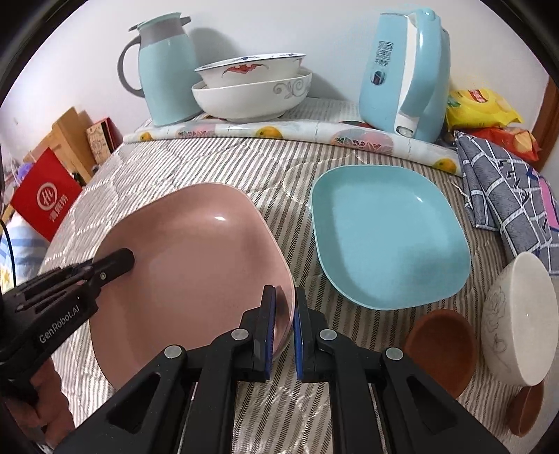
Estimate the distance between the camera and the spot at pixel x=222, y=175. Answer in cm.
=> 24.5 cm
depth from camera for the spot at pixel x=295, y=278
Answer in cm.
=> 17.1 cm
Would you say the spot at pixel x=122, y=108 or the spot at pixel x=360, y=352 is farther from the camera?
=> The spot at pixel x=122, y=108
I want to know how far the spot at pixel x=442, y=296 is from the camera. Answer in cm.
=> 12.3 cm
what is distance between the spot at pixel x=222, y=175 and the spot at pixel x=291, y=303
Answer in cm.
=> 19.4 cm
Say how much deeper the spot at pixel x=318, y=119 sits than the spot at pixel x=291, y=303. Answer in cm.
=> 19.9 cm
Give an estimate of the distance between the spot at pixel x=360, y=352 and the spot at pixel x=318, y=119. Answer in cm.
=> 33.3 cm
